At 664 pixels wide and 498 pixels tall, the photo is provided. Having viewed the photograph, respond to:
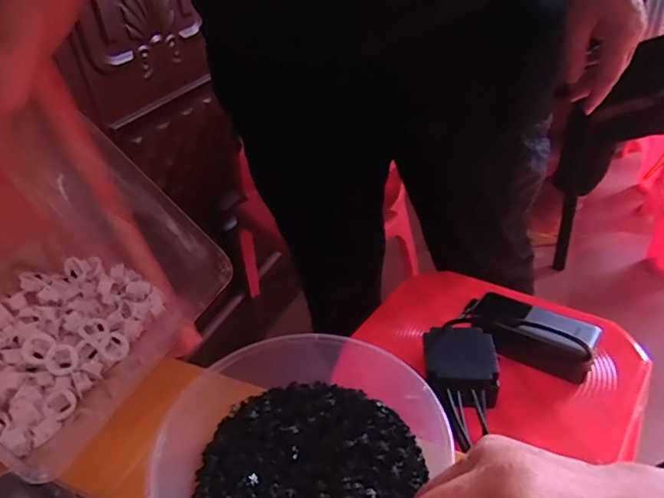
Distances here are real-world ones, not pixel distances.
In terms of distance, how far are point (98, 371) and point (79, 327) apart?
6.0cm

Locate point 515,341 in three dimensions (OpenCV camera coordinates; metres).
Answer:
(0.206, 0.105, 0.587)

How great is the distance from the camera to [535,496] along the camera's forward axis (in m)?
0.21

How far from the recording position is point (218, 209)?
4.434 ft

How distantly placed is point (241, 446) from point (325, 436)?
7.8cm

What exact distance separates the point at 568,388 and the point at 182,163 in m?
0.96

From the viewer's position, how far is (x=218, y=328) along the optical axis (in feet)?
4.87

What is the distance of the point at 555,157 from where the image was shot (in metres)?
1.45

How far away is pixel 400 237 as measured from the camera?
1.25 meters

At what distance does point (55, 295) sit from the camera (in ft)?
1.89

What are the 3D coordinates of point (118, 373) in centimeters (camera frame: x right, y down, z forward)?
(-24.6, 14.4, 56.5)

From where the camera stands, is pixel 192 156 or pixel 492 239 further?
pixel 192 156

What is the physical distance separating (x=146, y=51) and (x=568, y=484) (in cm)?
106.4

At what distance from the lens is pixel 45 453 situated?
0.48 meters

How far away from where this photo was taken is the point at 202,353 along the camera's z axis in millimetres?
1470

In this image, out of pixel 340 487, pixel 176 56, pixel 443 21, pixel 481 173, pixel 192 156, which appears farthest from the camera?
pixel 192 156

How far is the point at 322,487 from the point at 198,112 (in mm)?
990

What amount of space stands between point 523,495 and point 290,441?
0.944 ft

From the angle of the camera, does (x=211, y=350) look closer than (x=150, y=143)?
No

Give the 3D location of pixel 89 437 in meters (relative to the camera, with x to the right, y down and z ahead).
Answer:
(-0.255, 0.198, 0.513)

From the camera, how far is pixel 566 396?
22.19 inches

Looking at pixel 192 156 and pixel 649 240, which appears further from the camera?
pixel 649 240

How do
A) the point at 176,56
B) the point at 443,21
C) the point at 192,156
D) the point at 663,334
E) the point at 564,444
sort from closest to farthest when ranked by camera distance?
the point at 564,444
the point at 443,21
the point at 176,56
the point at 192,156
the point at 663,334
